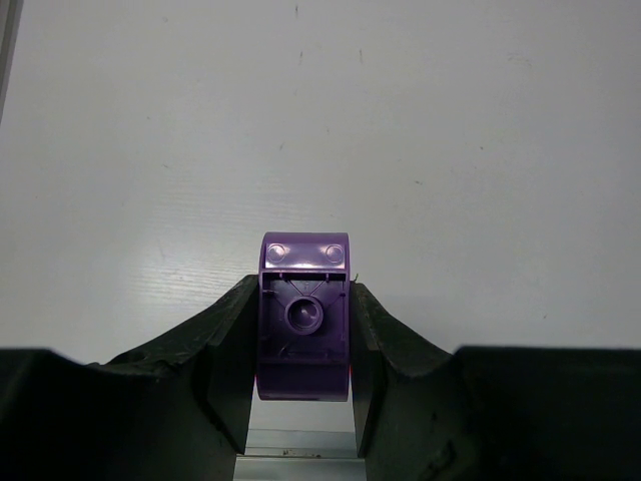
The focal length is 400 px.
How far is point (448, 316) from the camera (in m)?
0.37
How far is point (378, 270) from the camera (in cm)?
38.0
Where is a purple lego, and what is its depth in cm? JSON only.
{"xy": [303, 271], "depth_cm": 13.6}
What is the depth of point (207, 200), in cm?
38.8
